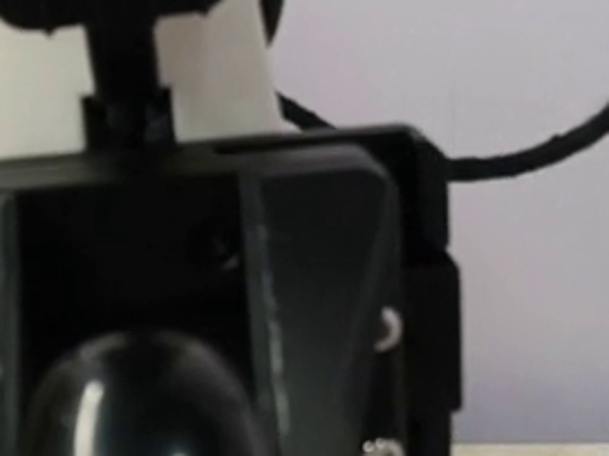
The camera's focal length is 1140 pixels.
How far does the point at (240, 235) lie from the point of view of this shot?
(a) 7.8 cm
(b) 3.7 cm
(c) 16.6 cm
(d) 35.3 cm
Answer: (c) 16.6 cm
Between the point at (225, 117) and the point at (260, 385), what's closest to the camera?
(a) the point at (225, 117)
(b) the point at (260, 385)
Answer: (b) the point at (260, 385)
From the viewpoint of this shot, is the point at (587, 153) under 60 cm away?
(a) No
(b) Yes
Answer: (a) No
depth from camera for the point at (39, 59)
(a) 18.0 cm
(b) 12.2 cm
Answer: (a) 18.0 cm
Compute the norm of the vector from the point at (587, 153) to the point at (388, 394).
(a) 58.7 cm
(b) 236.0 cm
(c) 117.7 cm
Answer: (a) 58.7 cm
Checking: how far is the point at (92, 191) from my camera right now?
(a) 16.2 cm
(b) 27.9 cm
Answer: (a) 16.2 cm
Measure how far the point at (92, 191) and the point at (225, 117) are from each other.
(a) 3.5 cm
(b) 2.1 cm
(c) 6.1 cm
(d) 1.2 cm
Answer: (a) 3.5 cm
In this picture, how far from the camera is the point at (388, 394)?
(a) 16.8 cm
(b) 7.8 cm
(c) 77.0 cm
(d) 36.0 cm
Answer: (a) 16.8 cm
